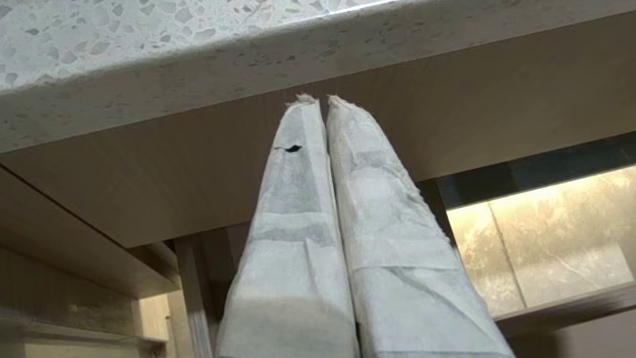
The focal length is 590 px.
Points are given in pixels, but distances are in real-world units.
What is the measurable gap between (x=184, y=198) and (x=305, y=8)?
228 millimetres

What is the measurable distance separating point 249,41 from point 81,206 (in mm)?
218

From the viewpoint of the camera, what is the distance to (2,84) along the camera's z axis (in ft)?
0.505

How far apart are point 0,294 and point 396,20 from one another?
1.062 ft

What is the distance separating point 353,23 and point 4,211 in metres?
0.245

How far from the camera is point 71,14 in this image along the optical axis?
0.528 ft

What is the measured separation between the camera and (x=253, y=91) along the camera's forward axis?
19.2 centimetres

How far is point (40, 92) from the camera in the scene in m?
0.158

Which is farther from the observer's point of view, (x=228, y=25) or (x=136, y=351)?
(x=136, y=351)

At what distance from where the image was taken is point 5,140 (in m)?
0.177

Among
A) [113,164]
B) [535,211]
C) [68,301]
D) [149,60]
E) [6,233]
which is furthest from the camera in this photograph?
[535,211]

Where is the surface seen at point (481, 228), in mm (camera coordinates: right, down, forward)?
(274, 82, 1032)

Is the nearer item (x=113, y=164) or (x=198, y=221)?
(x=113, y=164)

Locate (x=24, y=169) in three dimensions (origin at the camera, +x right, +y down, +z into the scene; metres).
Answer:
(-0.138, -0.004, 0.267)

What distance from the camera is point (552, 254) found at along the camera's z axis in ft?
3.365

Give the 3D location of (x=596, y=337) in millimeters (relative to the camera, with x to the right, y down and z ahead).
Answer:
(324, 185, 727)

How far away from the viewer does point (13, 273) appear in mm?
395

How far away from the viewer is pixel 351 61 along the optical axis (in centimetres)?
19.0

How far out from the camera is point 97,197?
32.9 centimetres

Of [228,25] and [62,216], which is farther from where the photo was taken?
[62,216]

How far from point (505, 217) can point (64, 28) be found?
0.964 meters

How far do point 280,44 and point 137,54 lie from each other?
0.040 meters

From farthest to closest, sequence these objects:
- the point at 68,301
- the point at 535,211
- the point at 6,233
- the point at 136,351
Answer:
the point at 535,211 → the point at 136,351 → the point at 68,301 → the point at 6,233
